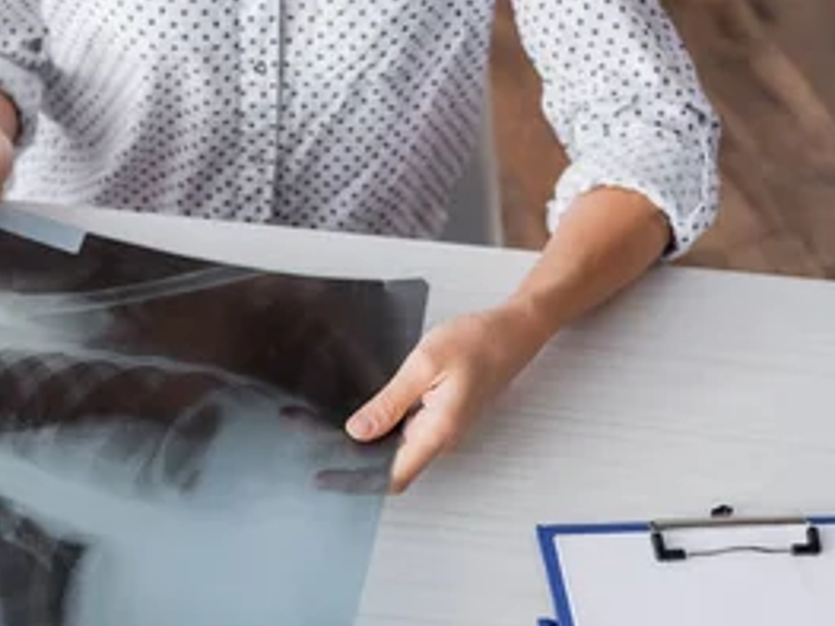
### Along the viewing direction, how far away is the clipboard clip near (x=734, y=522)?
1.44 m.

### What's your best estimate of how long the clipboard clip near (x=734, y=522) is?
0.10 m.

